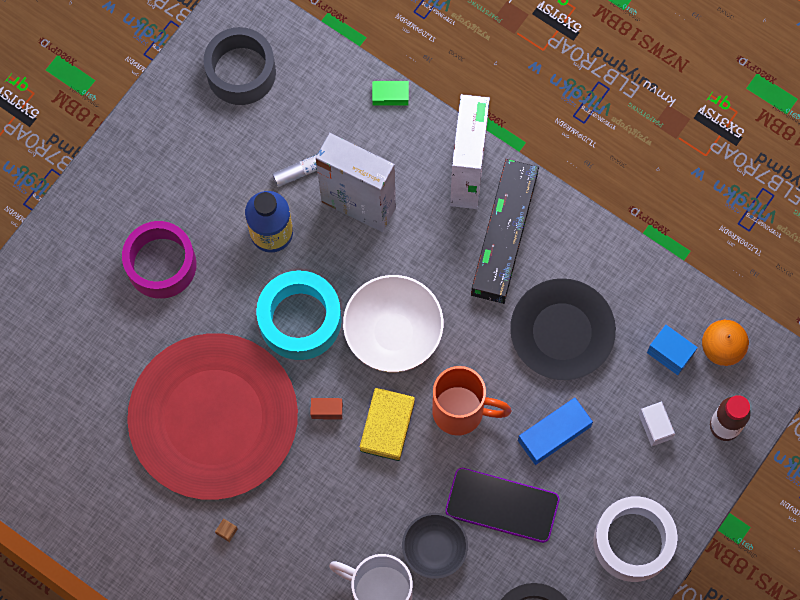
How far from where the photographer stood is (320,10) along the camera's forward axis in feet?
11.682

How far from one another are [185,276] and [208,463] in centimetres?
25.6

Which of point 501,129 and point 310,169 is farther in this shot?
point 501,129

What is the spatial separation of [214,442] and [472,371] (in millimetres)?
368

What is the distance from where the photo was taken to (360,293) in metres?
2.747

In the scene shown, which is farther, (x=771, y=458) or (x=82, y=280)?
(x=771, y=458)

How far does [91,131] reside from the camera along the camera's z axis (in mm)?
3501

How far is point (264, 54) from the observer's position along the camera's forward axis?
2.855 m

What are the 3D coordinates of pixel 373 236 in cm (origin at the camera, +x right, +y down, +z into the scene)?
(-3.7, -8.8, 281.1)

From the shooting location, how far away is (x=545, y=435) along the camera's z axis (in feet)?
8.849

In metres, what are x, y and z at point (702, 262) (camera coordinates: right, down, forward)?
(0.512, -0.063, 3.428)

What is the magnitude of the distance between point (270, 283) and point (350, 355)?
147mm

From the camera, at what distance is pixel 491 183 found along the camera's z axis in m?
2.831

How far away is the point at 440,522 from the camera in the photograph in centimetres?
268.8

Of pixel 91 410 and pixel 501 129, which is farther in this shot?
pixel 501 129

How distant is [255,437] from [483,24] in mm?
1112

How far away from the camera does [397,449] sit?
106.30 inches
